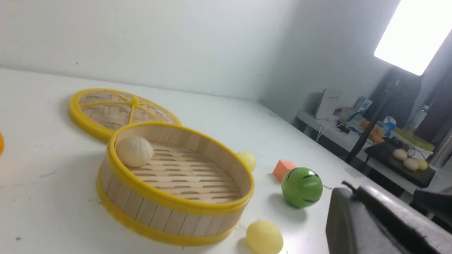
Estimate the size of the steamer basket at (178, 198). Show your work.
Actual size ≈ 19.8 cm
Edge pixels: (104, 159), (242, 210)
Size in the image = sqrt((242 - 104)^2 + (210 - 159)^2) = 147 px
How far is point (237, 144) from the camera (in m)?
0.790
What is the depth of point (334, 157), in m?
1.011
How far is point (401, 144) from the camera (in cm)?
155.5
